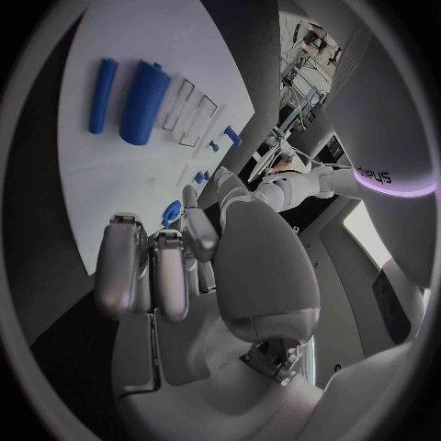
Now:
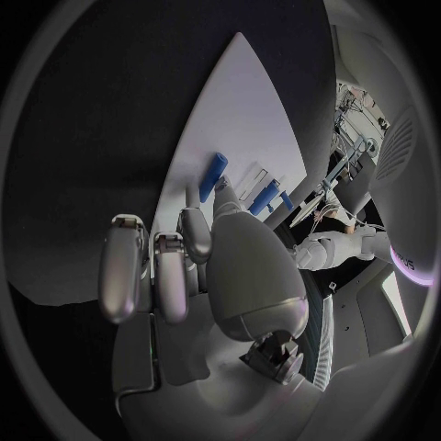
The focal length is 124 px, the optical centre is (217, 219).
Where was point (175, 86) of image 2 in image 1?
out of view
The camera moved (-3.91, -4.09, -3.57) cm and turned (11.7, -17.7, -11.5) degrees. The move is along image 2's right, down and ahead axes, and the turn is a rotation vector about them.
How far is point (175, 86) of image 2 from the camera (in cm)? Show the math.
Match in image 1: out of view, so can't triangulate
Depth ≈ 6.5 cm
